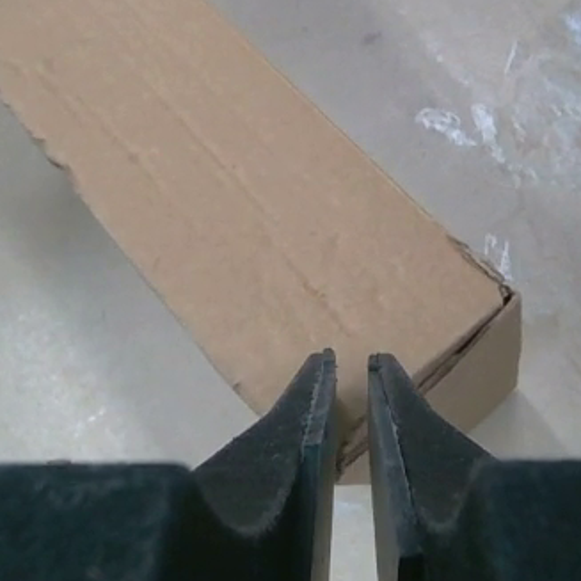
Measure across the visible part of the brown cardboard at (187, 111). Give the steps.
Real size ≈ 5.9 cm
Edges: (93, 211), (250, 46)
Size in pixels = √((250 - 93)² + (211 - 46)²) = 228 px
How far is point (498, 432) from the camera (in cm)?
33.8
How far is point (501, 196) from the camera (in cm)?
37.4
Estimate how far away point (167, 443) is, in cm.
35.9
